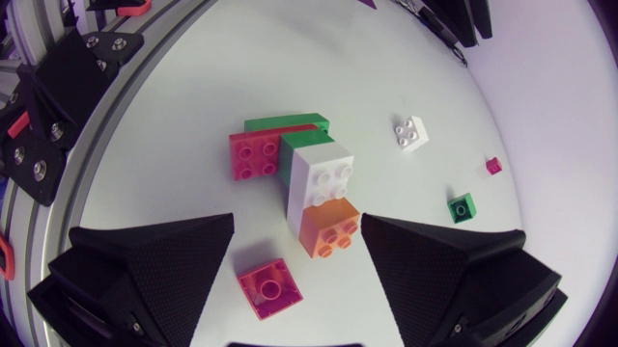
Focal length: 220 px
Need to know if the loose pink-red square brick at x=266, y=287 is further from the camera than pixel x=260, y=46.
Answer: No.
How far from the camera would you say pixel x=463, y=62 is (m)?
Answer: About 0.693 meters from the camera.
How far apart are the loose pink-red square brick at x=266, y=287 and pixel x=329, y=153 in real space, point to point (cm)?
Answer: Estimated: 9.2 centimeters.
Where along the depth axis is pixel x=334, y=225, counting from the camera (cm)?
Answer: 12.4 centimeters, roughly.
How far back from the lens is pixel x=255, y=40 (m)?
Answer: 0.237 meters or so.
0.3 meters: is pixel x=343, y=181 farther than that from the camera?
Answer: No.
